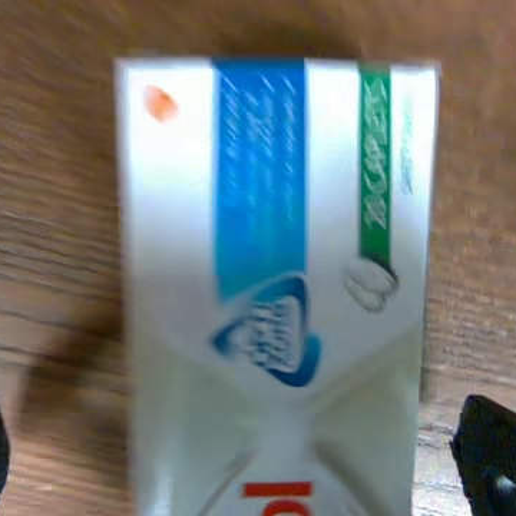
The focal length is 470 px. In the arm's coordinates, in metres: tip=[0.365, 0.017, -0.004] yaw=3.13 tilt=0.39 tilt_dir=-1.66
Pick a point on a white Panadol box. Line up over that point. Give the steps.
White Panadol box: pixel (274, 155)
Spot straight below the gripper: (231, 424)
Error right in the picture ≈ 0.006 m
Error up in the picture ≈ 0.051 m
Picture right, in the arm's axes = (cos(yaw), sin(yaw)) = (cos(3.13), sin(3.13)) = (-1.000, 0.012)
Picture up, in the arm's axes = (-sin(yaw), cos(yaw)) = (-0.012, -1.000)
Move = error right · picture right + error up · picture up = 0.006 · (-1.000, 0.012) + 0.051 · (-0.012, -1.000) = (-0.007, -0.051) m
Goal = tip + move = (0.365, 0.017) + (-0.007, -0.051) = (0.358, -0.034) m
Length of the move = √((-0.007)² + (-0.051)²) = 0.051 m
Already lined up (within 0.02 m)? 0.051 ≥ 0.02, so no
